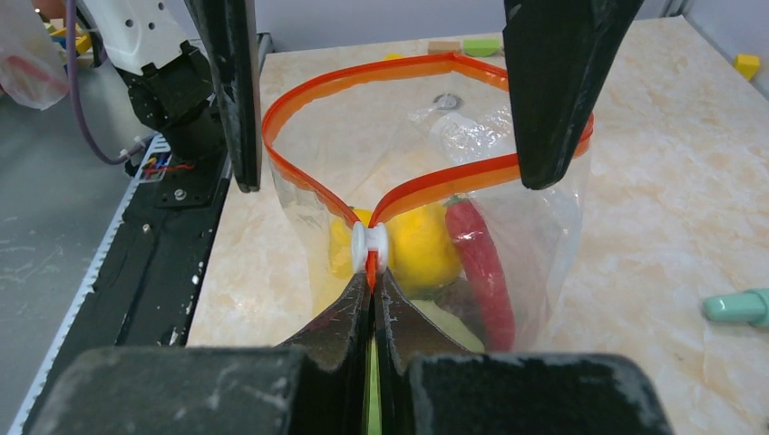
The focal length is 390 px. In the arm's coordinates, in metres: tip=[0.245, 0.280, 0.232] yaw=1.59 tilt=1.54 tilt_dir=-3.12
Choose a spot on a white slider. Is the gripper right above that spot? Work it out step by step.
White slider: pixel (371, 246)
Spot straight below the gripper: (374, 274)
Error right in the image ≈ 0.000 m
Error up in the image ≈ -0.006 m (measured parallel to the ground, though from here the point appears above the landing spot)
Image right, in the arm's axes = (cos(yaw), sin(yaw)) = (cos(1.59), sin(1.59)) = (-0.019, 1.000)
Image up, in the arm's axes = (-sin(yaw), cos(yaw)) = (-1.000, -0.019)
Move = error right · image right + error up · image up = 0.000 · (-0.019, 1.000) + (-0.006) · (-1.000, -0.019) = (0.006, 0.000) m
Target = tip + move = (0.245, 0.280) + (0.006, 0.000) = (0.251, 0.280) m
Distance to move = √(0.006² + 0.000²) = 0.006 m
Lined up (within 0.02 m)? 0.006 < 0.02, so yes
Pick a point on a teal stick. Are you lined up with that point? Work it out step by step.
Teal stick: pixel (739, 306)
Spot straight below the gripper: (374, 274)
Error right in the image ≈ 0.295 m
Error up in the image ≈ 0.068 m (measured parallel to the ground, though from here the point appears below the landing spot)
Image right, in the arm's axes = (cos(yaw), sin(yaw)) = (cos(1.59), sin(1.59)) = (-0.019, 1.000)
Image up, in the arm's axes = (-sin(yaw), cos(yaw)) = (-1.000, -0.019)
Move = error right · image right + error up · image up = 0.295 · (-0.019, 1.000) + 0.068 · (-1.000, -0.019) = (-0.074, 0.294) m
Target = tip + move = (0.245, 0.280) + (-0.074, 0.294) = (0.171, 0.574) m
Distance to move = √((-0.074)² + 0.294²) = 0.303 m
Lined up (within 0.02 m)? 0.303 ≥ 0.02, so no
